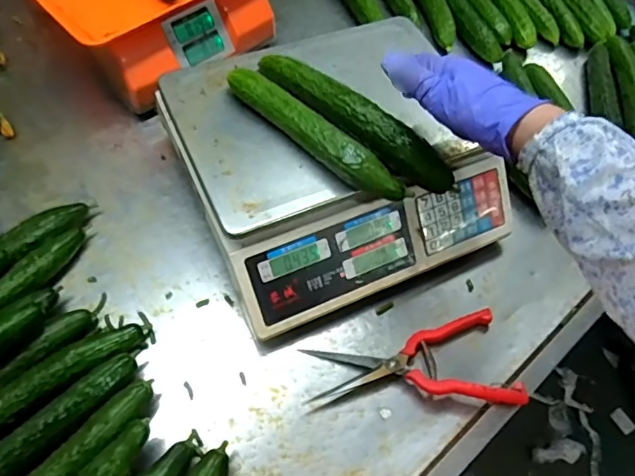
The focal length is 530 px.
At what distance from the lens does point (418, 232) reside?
1.919 feet

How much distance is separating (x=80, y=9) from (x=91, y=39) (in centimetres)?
4.7

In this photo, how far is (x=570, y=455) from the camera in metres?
1.31

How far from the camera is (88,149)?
665mm

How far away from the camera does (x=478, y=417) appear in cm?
53.6

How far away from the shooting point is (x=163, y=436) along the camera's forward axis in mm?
535

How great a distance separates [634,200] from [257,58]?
0.42m

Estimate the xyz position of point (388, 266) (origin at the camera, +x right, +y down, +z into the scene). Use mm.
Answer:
(78, 32, 581)

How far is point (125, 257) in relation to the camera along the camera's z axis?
60.4 cm

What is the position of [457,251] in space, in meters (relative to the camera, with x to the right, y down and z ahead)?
(0.162, 0.016, 0.612)

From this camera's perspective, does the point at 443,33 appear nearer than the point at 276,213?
No

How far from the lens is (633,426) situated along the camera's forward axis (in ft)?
4.43

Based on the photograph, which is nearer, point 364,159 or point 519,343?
point 364,159

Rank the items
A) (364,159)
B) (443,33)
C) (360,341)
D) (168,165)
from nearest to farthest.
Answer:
1. (364,159)
2. (360,341)
3. (168,165)
4. (443,33)

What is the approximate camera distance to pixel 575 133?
390mm

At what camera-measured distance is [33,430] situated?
1.555 ft

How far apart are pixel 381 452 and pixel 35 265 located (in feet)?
1.32

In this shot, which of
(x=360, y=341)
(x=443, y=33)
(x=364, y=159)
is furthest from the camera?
(x=443, y=33)

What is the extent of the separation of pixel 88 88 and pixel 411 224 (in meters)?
0.47

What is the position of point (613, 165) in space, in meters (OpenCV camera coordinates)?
(0.210, -0.052, 0.371)

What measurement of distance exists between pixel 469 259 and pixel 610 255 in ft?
0.88

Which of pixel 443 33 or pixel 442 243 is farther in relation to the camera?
pixel 443 33

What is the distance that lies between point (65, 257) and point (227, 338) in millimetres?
195
